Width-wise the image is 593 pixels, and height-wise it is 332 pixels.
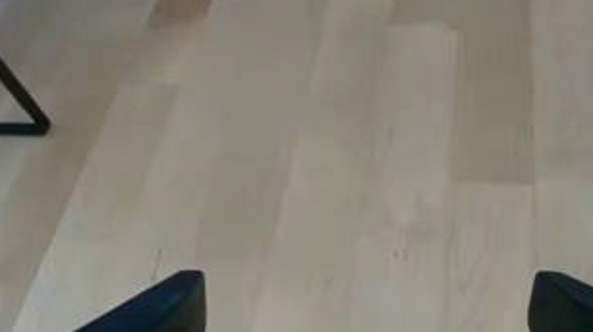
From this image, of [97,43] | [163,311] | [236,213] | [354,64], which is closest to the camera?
[163,311]

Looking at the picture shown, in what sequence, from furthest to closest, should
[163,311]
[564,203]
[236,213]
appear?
[236,213] > [564,203] > [163,311]

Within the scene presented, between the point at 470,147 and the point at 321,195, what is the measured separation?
0.092 meters

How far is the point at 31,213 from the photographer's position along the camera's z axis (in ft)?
1.317

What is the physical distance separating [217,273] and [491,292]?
148 mm

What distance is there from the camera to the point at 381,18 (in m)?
0.450

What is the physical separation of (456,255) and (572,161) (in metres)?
0.090

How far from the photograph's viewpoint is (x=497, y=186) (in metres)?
0.349

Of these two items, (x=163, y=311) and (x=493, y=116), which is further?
(x=493, y=116)

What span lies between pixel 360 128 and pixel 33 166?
22.1 cm

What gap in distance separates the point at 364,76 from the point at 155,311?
0.346 m

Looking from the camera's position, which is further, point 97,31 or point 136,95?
point 97,31

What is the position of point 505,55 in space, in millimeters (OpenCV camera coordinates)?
(135, -72, 406)

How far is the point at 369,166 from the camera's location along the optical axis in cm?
37.3

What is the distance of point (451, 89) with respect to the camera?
0.398m

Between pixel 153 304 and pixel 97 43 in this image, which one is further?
pixel 97 43

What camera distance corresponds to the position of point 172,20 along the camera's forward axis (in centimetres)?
49.2

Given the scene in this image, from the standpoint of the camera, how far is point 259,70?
44.0 cm

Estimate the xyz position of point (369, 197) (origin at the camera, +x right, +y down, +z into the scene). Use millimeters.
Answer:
(42, 19, 361)

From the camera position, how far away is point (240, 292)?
1.114ft

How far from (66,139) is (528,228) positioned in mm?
306

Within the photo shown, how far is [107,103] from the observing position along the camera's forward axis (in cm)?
44.9

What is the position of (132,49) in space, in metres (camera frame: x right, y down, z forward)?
(-0.124, -0.088, 0.480)
